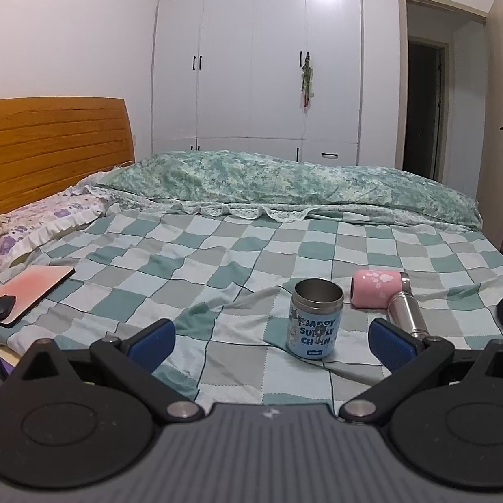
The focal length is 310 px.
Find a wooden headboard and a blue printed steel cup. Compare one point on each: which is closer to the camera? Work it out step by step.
Wooden headboard: at (39, 146), depth ≈ 109.4 cm
Blue printed steel cup: at (317, 324), depth ≈ 42.2 cm
Compare the depths: 42.2 < 109.4
Closer: blue printed steel cup
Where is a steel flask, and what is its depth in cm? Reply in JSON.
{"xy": [406, 314], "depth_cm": 49.1}
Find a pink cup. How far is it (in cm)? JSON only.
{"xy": [376, 288], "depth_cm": 56.3}
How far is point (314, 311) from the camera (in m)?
0.417
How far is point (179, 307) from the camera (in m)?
0.575
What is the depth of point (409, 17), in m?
2.471
